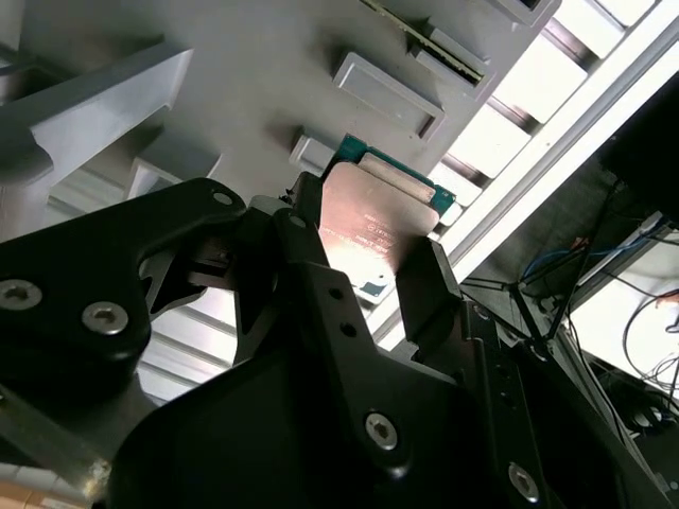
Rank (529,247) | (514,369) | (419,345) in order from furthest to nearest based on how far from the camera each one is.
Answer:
(529,247) → (419,345) → (514,369)

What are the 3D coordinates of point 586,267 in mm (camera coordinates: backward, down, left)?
(-1059, 38, -630)

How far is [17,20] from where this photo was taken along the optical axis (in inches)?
8.13

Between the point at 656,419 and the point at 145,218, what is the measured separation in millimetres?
2066

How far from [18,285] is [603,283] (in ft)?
4.449

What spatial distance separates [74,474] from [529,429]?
0.075 metres

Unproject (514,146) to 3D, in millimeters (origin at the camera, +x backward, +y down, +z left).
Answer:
(-237, -60, -100)

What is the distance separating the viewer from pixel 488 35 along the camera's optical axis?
19.8 cm

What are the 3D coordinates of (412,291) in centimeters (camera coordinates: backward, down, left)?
(-14.3, 1.3, -2.5)

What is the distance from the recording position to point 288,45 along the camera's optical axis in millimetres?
204

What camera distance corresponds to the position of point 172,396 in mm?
374

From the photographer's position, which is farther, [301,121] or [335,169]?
[301,121]

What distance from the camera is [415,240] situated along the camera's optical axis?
149 mm

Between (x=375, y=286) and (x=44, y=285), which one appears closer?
(x=44, y=285)

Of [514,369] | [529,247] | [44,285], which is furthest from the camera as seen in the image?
[529,247]

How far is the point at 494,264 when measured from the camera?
51.73 inches

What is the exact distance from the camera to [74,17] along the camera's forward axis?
200mm

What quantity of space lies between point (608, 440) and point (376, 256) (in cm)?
8.7

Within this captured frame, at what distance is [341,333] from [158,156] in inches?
6.74

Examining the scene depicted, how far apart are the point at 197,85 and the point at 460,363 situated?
0.192m

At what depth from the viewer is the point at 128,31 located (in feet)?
0.666

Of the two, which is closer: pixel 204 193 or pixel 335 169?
pixel 204 193

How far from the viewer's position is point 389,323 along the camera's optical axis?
0.319 metres
